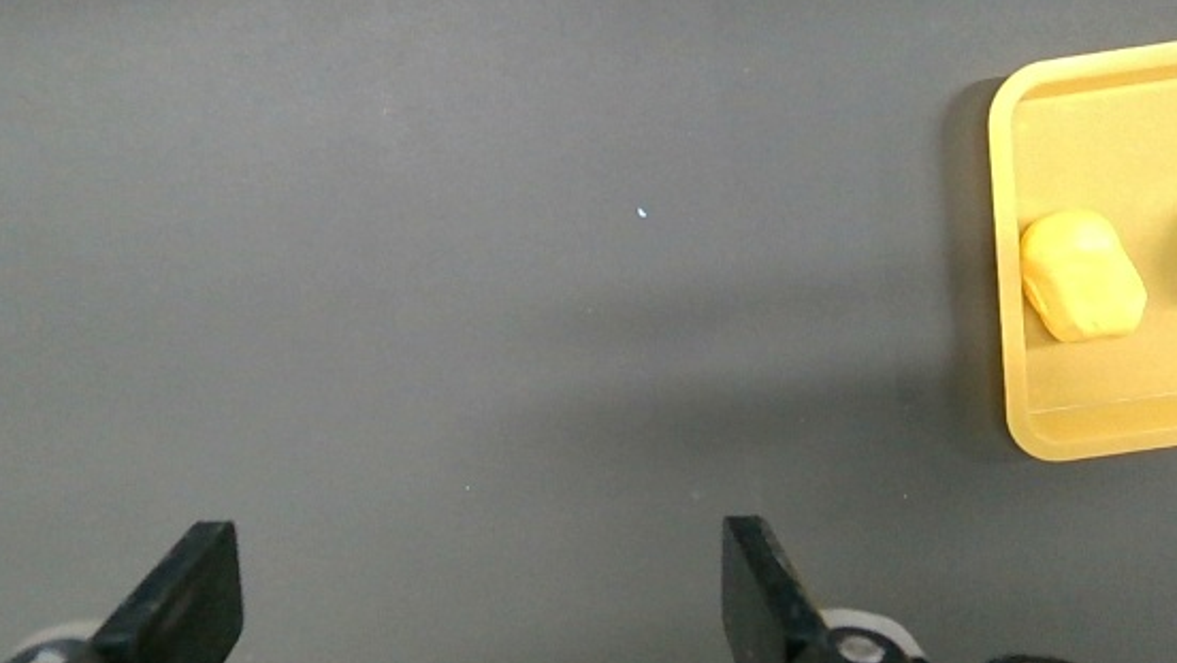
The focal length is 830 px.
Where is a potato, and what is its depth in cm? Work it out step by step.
Pixel: (1082, 276)
Edge pixels: (1047, 215), (1108, 337)
Apparent size = sqrt((1108 - 1047)^2 + (337 - 215)^2) = 136 px
Actual size: about 8.4 cm
Distance from the camera = focal length * actual size / apparent size = 830 * 8.4 / 136 = 51.3 cm
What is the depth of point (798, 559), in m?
0.591
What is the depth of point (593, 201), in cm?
55.3
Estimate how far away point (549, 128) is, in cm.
54.6
